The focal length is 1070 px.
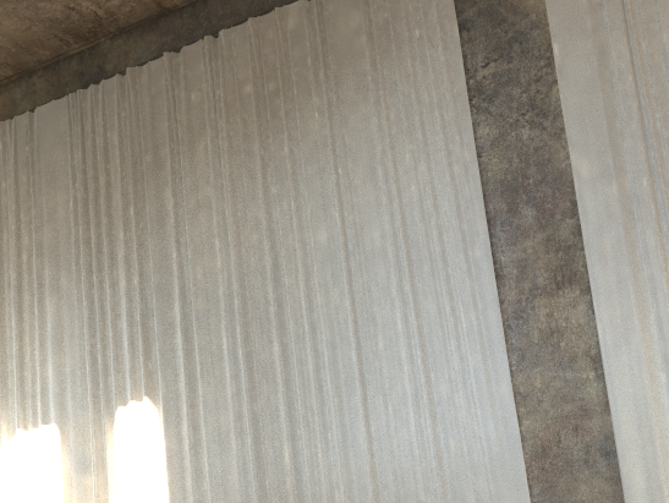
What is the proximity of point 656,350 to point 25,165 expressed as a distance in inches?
335

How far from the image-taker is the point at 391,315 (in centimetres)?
1126

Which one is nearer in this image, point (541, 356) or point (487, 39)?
point (541, 356)

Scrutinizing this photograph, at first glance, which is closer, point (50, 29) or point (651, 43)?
point (651, 43)

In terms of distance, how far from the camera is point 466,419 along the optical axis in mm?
10495

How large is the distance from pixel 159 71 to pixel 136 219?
6.20 feet

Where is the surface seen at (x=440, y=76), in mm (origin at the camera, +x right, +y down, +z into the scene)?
(1137, -1827, 11845)

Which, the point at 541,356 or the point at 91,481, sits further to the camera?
the point at 91,481

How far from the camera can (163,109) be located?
13.5 metres

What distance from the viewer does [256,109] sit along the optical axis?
12.8m

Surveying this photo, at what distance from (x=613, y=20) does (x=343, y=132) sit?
3056 millimetres

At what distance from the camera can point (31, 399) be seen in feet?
43.3

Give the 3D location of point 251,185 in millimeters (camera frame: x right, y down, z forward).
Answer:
(-945, -731, 12576)

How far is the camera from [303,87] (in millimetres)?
12631

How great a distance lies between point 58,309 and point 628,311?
7014 mm

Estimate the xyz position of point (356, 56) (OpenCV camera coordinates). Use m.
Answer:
(0.25, -2.12, 12.43)

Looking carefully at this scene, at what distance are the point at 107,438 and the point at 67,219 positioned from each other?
9.65ft

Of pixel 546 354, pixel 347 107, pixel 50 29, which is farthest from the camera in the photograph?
pixel 50 29

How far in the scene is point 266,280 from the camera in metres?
12.1

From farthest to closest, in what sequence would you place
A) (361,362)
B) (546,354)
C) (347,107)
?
1. (347,107)
2. (361,362)
3. (546,354)

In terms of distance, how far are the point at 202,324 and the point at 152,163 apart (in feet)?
7.41

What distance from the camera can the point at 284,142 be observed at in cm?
1255

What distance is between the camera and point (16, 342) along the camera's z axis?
13.5 meters
